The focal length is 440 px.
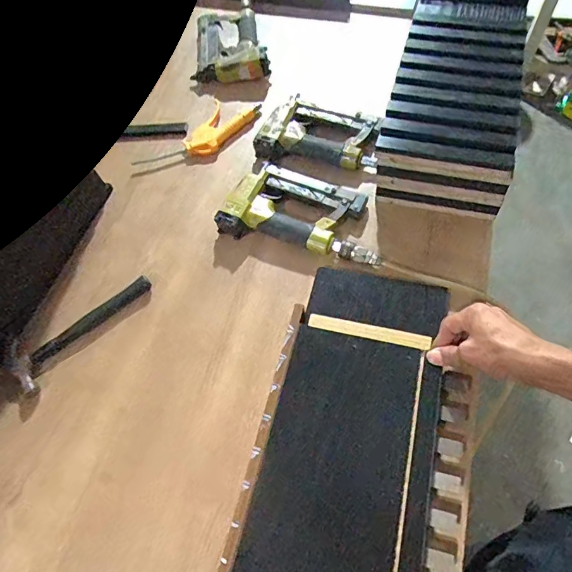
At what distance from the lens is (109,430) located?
544mm

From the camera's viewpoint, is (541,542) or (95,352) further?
(95,352)

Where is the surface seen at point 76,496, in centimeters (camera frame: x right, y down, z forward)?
(-24.2, 24.4, 50.8)

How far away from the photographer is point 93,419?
21.67 inches

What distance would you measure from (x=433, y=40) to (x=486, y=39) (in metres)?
0.079

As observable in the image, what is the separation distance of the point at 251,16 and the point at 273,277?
58.0 cm

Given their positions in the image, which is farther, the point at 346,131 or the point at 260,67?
the point at 260,67

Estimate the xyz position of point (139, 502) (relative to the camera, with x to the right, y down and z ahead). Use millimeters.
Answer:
(-167, 247, 498)

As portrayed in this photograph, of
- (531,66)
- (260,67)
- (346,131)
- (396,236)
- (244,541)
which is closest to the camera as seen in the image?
(244,541)

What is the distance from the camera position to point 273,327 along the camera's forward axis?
0.585 m

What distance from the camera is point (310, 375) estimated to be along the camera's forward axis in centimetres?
52.0

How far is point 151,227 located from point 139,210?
0.045 m

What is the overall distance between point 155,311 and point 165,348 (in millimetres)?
57

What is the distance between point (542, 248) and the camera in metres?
1.744

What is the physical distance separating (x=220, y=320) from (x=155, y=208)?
0.789ft

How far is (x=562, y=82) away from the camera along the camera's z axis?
6.655ft

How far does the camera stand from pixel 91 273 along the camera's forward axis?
2.157ft

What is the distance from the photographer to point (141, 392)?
1.856ft

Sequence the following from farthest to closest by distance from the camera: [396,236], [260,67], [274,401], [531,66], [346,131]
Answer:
[531,66]
[260,67]
[346,131]
[396,236]
[274,401]

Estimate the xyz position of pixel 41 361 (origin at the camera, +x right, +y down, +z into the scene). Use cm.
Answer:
(-32.5, 10.0, 58.4)

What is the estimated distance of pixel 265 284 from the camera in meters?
0.624

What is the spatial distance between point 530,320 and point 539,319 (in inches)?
1.15

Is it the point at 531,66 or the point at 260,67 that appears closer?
the point at 260,67
